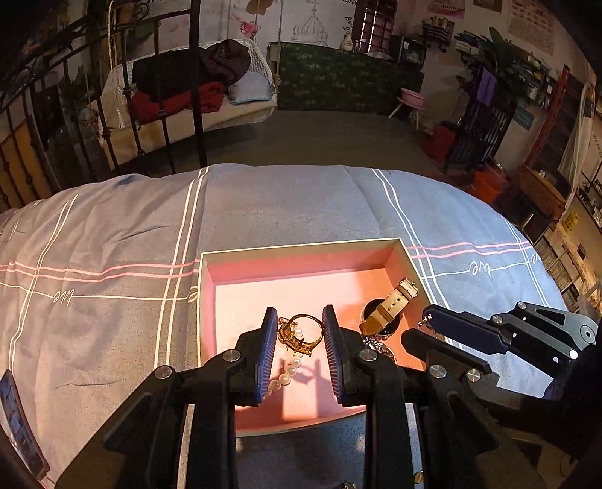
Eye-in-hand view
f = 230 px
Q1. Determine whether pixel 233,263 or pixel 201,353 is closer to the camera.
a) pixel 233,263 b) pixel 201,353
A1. b) pixel 201,353

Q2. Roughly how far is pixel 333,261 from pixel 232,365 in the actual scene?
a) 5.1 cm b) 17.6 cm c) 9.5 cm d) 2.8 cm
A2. b) 17.6 cm

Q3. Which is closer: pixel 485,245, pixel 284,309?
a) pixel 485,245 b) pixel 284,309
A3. b) pixel 284,309

